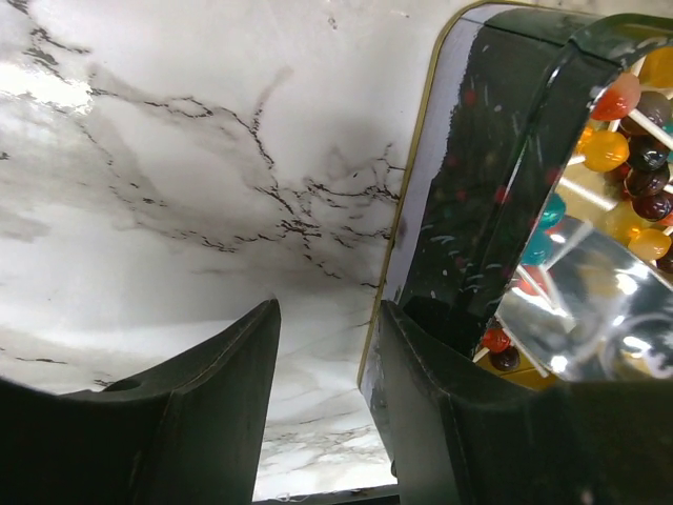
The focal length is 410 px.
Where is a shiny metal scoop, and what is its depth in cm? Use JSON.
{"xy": [596, 323], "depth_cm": 16.4}
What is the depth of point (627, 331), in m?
0.166
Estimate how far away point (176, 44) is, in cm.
9.5
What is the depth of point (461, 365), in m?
0.087
